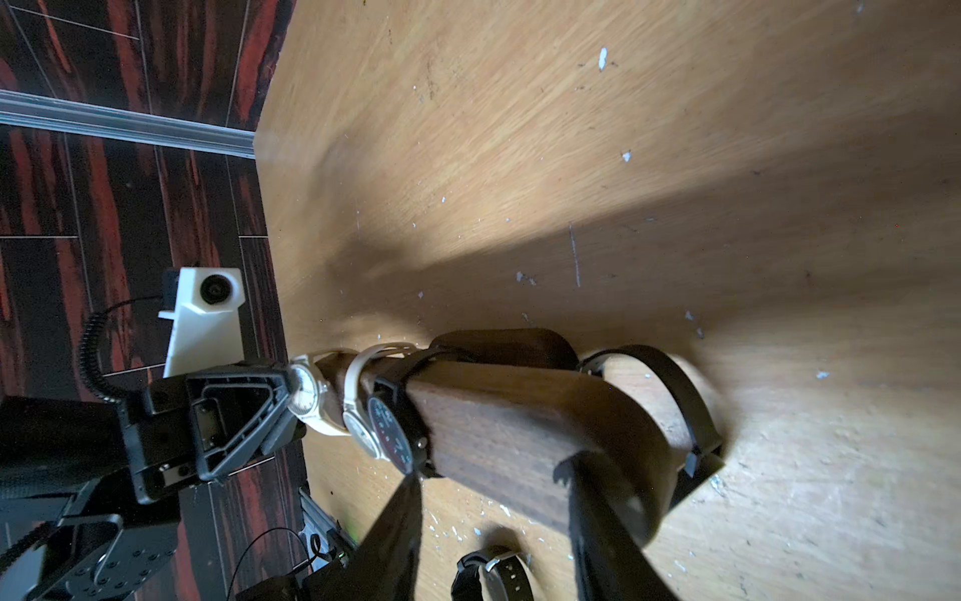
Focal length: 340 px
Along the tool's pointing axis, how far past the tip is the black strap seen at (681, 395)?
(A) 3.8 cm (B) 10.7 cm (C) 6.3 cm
A
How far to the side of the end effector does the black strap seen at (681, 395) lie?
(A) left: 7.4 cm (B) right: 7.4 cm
B
